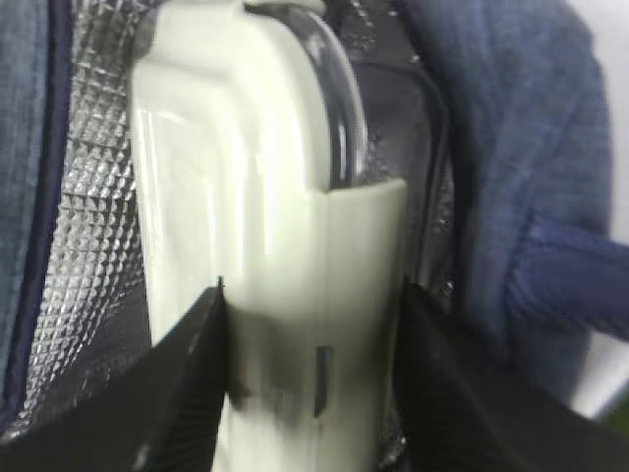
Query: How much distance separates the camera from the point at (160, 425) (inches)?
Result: 2.6 in
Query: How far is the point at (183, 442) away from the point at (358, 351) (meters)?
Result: 0.040 m
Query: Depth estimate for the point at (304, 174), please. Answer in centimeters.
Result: 8.6 cm
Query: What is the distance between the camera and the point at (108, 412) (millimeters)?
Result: 69 mm
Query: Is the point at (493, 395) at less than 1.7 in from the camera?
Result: no
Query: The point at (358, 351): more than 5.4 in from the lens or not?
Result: no
